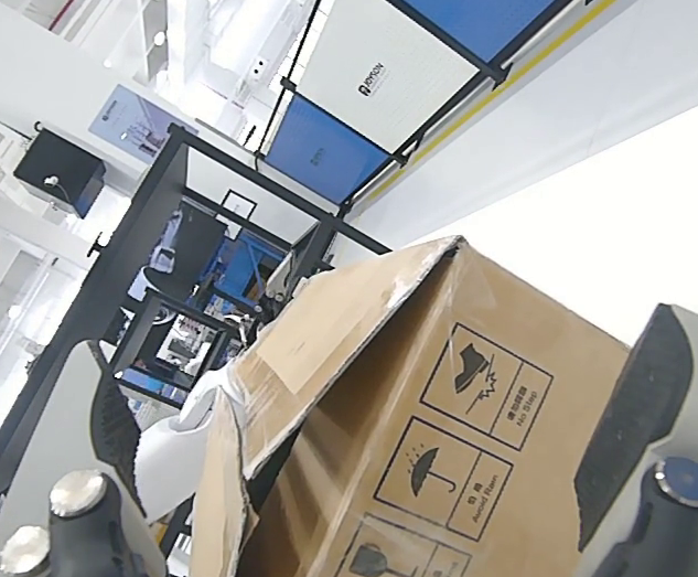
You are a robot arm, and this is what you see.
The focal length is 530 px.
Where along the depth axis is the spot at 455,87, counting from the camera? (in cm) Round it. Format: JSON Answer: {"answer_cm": 326}
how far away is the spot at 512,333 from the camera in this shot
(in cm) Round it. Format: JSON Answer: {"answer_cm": 19}
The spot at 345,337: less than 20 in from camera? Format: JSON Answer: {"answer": true}
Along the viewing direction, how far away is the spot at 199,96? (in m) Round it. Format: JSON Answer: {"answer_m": 5.80}
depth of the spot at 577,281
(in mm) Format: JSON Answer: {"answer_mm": 395}
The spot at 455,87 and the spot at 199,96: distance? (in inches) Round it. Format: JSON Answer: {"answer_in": 138}
